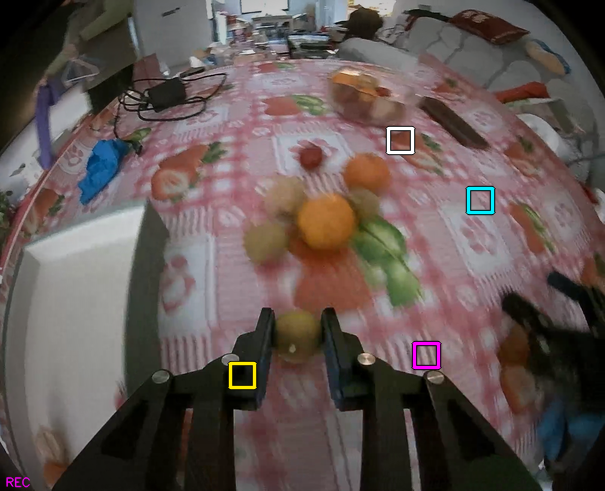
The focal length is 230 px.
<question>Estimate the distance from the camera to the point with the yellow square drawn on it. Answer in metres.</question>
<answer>Roughly 0.067 m.</answer>
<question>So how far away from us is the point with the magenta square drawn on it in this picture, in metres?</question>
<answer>Roughly 0.114 m.</answer>
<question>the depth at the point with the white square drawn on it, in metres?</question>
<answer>Roughly 0.226 m.</answer>
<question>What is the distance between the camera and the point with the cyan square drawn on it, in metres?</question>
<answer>Roughly 0.182 m.</answer>
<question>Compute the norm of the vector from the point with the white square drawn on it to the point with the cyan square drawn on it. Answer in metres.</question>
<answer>Roughly 0.114 m.</answer>
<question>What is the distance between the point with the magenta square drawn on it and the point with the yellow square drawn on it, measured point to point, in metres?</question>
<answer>Roughly 0.108 m.</answer>
